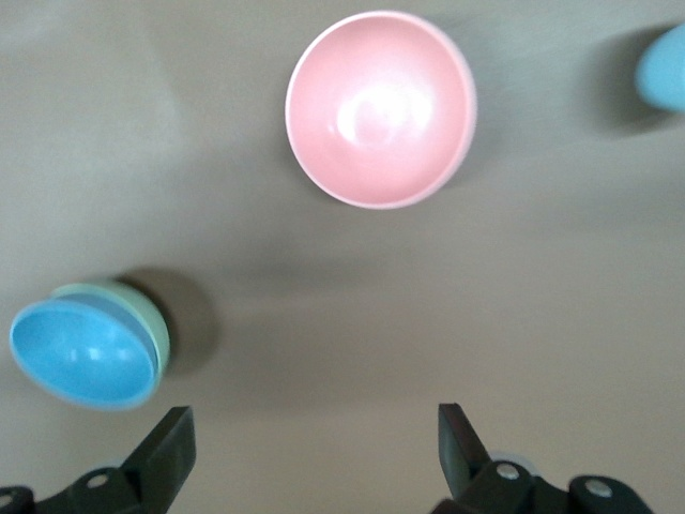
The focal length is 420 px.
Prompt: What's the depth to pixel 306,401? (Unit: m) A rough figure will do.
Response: The camera is 0.46 m from pixel 306,401.

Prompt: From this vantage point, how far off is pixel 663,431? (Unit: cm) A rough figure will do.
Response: Estimated at 41 cm.

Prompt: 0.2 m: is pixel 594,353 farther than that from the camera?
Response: yes

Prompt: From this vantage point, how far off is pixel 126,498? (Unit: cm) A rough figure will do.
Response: Close to 9 cm.

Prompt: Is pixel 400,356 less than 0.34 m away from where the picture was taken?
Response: no

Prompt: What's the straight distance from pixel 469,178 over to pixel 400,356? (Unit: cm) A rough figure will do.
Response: The distance is about 19 cm.

